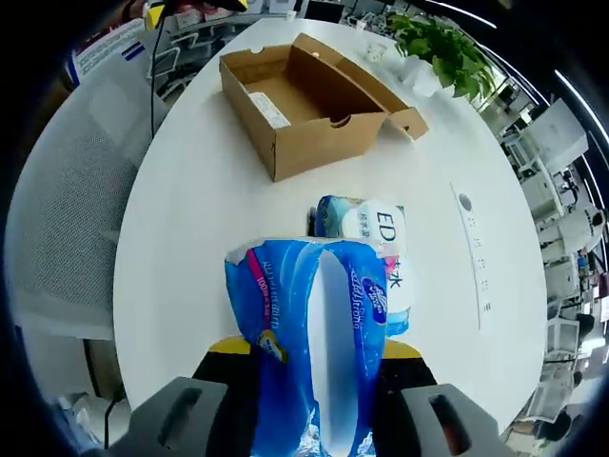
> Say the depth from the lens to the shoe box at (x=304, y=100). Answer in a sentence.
The depth of the shoe box at (x=304, y=100) is 31.1 cm.
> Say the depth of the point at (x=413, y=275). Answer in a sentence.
The depth of the point at (x=413, y=275) is 24.6 cm.
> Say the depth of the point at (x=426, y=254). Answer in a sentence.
The depth of the point at (x=426, y=254) is 26.0 cm.
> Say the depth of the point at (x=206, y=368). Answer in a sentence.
The depth of the point at (x=206, y=368) is 6.2 cm.
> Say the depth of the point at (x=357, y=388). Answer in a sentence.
The depth of the point at (x=357, y=388) is 6.2 cm.
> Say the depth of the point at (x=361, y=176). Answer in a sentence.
The depth of the point at (x=361, y=176) is 27.7 cm.
